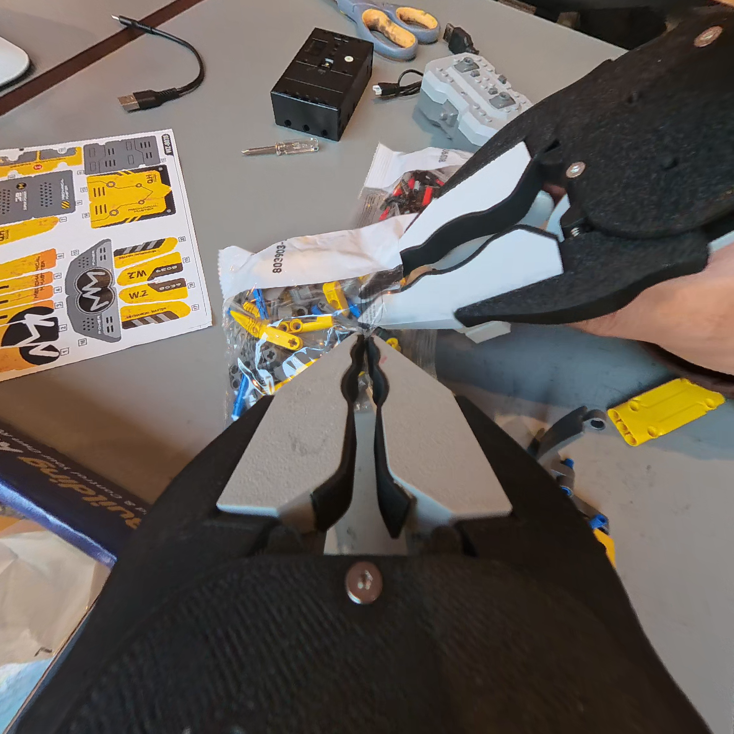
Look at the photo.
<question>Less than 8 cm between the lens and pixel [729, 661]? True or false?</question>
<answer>false</answer>
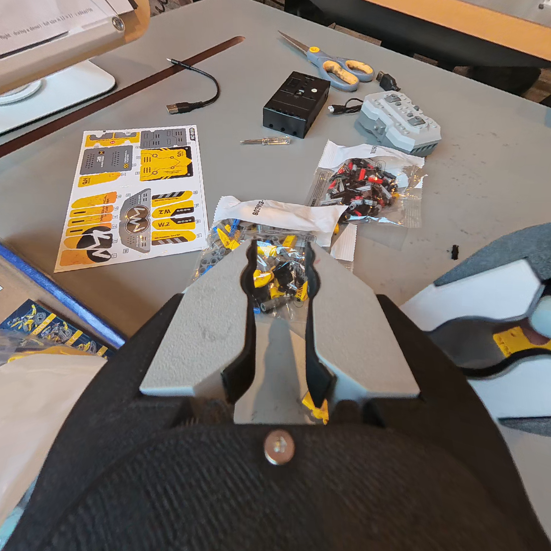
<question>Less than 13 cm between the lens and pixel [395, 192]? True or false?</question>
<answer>false</answer>
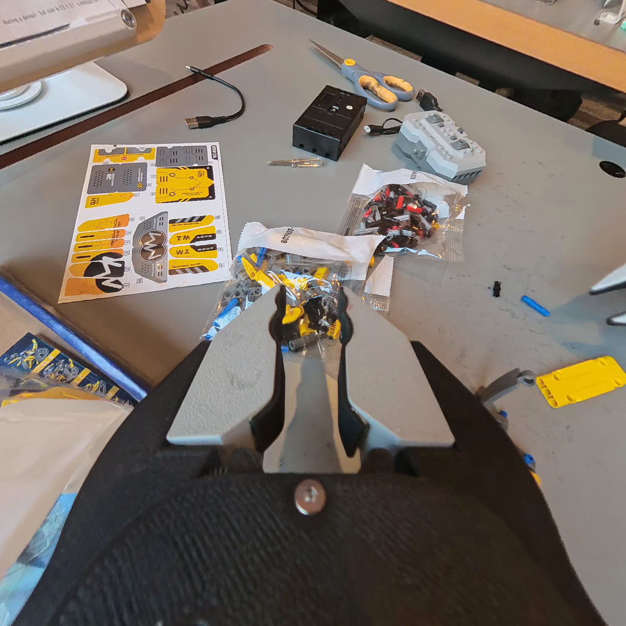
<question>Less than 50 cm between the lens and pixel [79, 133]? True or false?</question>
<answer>true</answer>
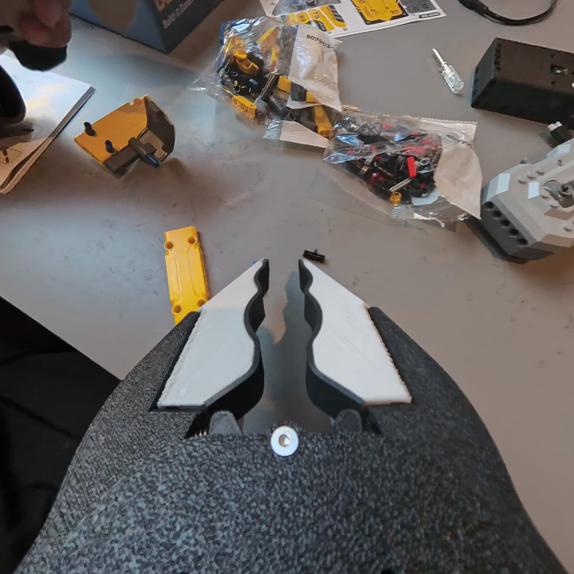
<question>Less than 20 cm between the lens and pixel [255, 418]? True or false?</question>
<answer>true</answer>
